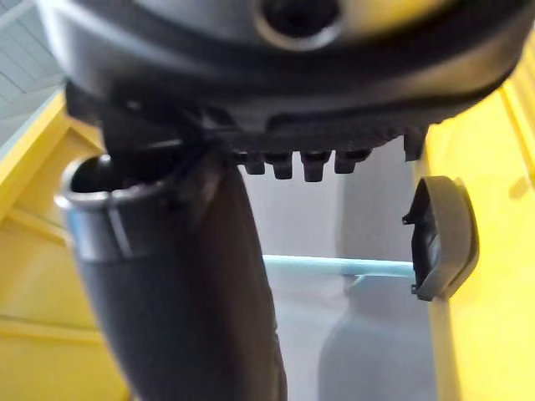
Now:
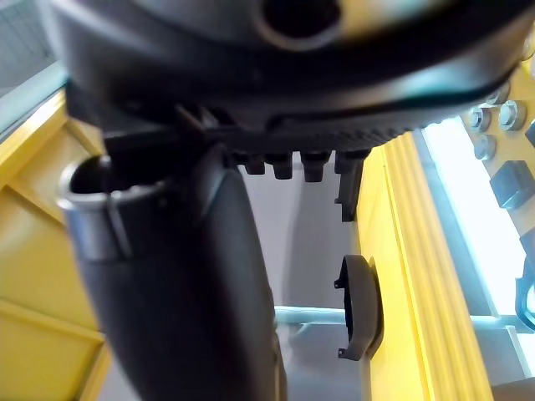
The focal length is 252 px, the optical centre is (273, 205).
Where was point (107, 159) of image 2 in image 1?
on the gripper
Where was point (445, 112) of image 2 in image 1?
on the gripper
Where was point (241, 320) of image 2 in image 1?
on the gripper
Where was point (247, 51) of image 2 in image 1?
on the gripper
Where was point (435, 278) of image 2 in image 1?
out of view
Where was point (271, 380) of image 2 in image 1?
on the gripper
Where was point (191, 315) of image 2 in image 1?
on the gripper
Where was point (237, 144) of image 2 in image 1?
on the gripper
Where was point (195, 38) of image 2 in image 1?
on the gripper
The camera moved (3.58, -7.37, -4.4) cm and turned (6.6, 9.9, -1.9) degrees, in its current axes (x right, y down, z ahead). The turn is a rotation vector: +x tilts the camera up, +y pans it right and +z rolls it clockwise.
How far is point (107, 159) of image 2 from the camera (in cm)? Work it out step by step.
In image 1: it moves with the camera, so can't triangulate
Depth by eye ≈ 5.3 cm
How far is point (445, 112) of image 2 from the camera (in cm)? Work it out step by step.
In image 1: it moves with the camera, so can't triangulate
Depth by eye ≈ 5.9 cm
